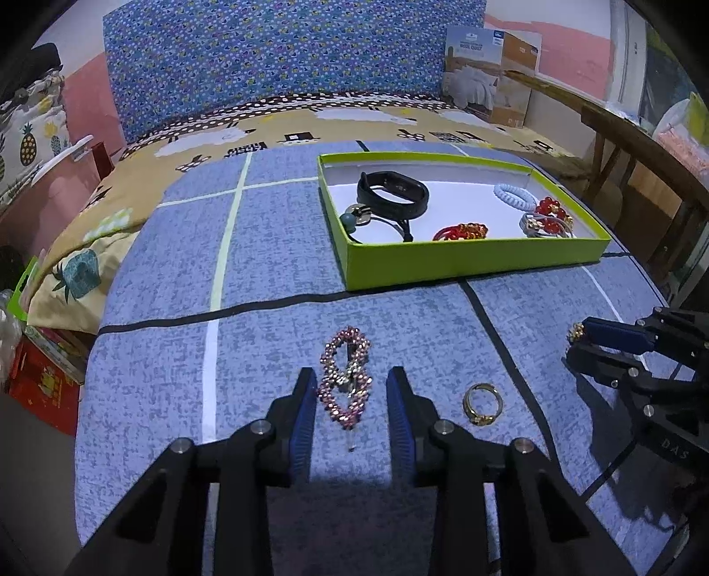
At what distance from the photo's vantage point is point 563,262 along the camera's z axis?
0.599 feet

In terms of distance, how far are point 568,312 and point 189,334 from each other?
25.5cm

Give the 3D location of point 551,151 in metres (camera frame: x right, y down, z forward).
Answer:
(0.795, -0.608, 0.733)

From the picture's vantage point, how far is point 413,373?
5.04 inches

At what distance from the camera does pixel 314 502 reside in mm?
89

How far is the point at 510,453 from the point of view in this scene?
6.2cm

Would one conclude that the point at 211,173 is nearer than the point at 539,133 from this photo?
Yes

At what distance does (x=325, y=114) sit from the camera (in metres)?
0.785

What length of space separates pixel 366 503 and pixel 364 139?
68.2 centimetres

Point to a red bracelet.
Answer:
[461,231]

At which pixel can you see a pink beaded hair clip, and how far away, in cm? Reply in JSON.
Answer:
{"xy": [347, 382], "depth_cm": 12.2}

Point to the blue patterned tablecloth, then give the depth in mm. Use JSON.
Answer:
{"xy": [274, 248], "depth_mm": 188}

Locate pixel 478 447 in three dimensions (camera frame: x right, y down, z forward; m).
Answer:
(0.037, 0.041, 0.065)

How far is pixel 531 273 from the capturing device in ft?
0.582

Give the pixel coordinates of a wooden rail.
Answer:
(629,137)

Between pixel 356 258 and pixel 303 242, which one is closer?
pixel 356 258

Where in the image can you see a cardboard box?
[487, 79]

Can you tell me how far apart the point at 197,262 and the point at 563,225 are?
33.3cm

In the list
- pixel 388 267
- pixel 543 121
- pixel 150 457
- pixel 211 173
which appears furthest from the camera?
pixel 543 121

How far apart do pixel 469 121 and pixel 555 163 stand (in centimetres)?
44.5

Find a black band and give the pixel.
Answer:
(394, 192)

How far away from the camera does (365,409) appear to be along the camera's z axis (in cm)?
11.7

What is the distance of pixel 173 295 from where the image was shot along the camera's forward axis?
15.5cm
